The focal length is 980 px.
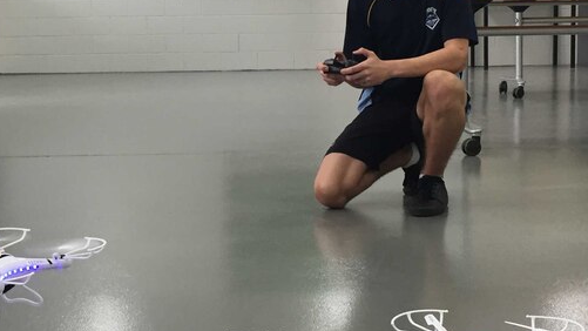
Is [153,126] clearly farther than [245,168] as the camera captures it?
Yes

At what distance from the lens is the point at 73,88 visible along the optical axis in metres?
8.45

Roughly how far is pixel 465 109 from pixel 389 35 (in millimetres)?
342

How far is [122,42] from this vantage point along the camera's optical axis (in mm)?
10690

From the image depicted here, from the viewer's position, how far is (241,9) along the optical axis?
10.7 meters

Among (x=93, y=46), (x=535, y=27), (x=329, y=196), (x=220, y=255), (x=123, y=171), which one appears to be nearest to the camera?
(x=220, y=255)

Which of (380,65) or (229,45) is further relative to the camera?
(229,45)

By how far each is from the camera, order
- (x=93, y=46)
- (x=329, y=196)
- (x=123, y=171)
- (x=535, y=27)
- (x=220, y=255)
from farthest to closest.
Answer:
1. (x=93, y=46)
2. (x=535, y=27)
3. (x=123, y=171)
4. (x=329, y=196)
5. (x=220, y=255)

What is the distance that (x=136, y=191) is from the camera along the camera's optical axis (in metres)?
3.54

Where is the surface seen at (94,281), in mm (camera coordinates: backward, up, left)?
(-2359, -279, 481)

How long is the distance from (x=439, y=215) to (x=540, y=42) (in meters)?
8.22

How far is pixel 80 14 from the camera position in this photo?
1061 cm

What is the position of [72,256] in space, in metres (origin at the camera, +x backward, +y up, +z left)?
(-2.59, -0.24, 0.59)

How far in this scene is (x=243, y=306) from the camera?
215 cm

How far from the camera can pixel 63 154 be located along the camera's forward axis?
4491 millimetres

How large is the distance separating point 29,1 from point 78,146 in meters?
6.32

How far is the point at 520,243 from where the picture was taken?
2748 millimetres

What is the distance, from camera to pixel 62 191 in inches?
139

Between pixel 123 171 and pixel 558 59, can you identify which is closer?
pixel 123 171

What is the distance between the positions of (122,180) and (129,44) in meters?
7.15

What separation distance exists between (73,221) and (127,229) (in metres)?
0.22

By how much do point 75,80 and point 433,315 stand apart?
26.0 feet

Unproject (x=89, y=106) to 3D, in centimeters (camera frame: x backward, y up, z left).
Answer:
(-682, 41, 143)
